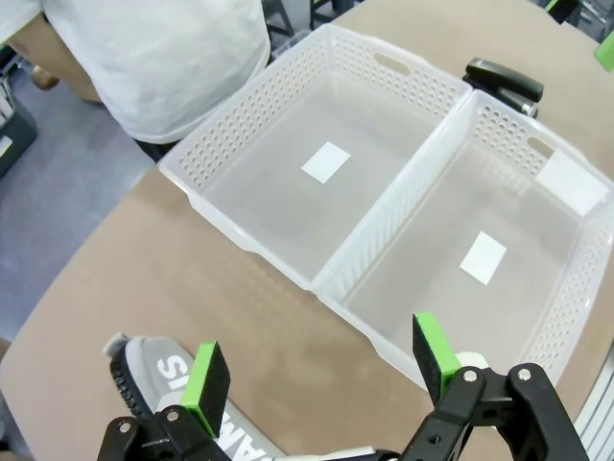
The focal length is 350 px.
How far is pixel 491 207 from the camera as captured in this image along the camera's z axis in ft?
1.241

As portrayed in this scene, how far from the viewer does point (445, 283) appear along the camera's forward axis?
345 mm

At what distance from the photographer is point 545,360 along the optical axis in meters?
0.250

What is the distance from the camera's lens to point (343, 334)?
1.088 ft

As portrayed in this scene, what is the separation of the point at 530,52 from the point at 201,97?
1.870ft

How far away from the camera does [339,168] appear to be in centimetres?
41.7

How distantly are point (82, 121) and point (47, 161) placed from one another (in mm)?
296

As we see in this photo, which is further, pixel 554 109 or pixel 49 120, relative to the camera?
pixel 49 120

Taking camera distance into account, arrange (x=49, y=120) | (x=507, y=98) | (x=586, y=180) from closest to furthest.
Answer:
(x=586, y=180) < (x=507, y=98) < (x=49, y=120)

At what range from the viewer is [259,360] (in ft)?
1.064

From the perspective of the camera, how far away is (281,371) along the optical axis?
1.047ft

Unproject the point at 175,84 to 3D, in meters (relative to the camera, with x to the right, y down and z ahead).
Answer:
(-0.195, -0.237, 0.478)

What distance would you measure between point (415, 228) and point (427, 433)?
1.046 ft

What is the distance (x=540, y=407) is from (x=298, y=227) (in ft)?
1.060

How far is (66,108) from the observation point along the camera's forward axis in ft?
5.463

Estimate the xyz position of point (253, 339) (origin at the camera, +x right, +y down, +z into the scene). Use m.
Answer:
(-0.047, 0.101, 0.333)

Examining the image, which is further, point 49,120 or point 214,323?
point 49,120

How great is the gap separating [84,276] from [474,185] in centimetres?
49.2

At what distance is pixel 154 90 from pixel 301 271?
358 millimetres

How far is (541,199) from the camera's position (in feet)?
1.190

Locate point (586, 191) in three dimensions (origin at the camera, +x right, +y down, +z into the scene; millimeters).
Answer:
(330, -53, 303)

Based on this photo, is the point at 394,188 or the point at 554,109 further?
the point at 554,109

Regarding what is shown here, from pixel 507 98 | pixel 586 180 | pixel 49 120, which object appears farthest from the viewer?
pixel 49 120
